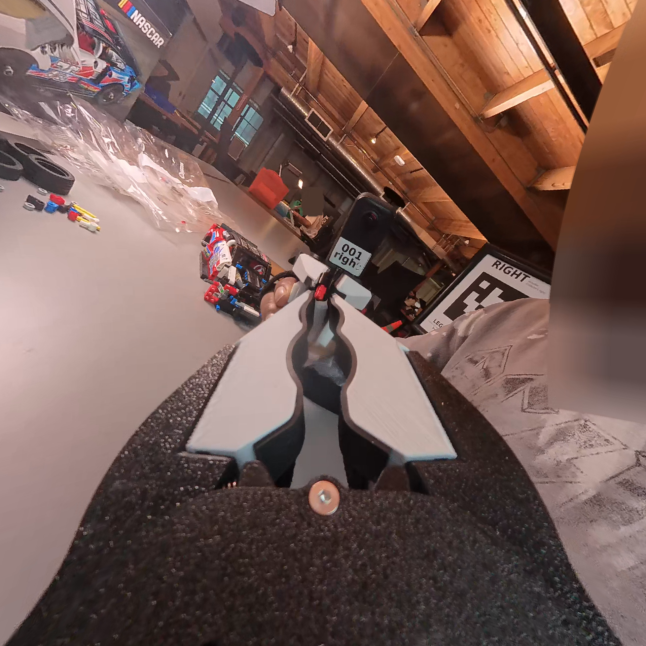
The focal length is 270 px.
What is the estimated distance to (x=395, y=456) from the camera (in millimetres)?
63

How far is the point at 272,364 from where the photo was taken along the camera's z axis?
8.9 centimetres

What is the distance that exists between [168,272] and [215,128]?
5596 millimetres

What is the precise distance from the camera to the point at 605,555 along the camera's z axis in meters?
0.15

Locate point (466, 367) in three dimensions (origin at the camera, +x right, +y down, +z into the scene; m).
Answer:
(0.170, 0.053, 0.321)

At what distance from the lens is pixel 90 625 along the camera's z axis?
0.124ft

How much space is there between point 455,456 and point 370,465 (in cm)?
2.1

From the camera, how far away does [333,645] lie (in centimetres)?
3.7

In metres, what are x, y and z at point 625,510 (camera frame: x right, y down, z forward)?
(0.178, 0.110, 0.160)

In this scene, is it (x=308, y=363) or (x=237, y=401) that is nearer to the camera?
(x=237, y=401)

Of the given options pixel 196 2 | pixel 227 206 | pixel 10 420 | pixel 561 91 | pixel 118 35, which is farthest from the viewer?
pixel 196 2

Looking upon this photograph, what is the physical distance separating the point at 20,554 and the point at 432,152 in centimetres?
513.4

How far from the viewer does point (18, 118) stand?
0.39 metres

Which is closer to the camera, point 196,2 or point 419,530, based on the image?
point 419,530

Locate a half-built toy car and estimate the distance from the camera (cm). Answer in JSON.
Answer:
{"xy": [232, 269], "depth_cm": 42.4}

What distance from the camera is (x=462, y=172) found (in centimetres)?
405.7

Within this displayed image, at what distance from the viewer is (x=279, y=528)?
47 millimetres

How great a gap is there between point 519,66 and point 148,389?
438.3 centimetres
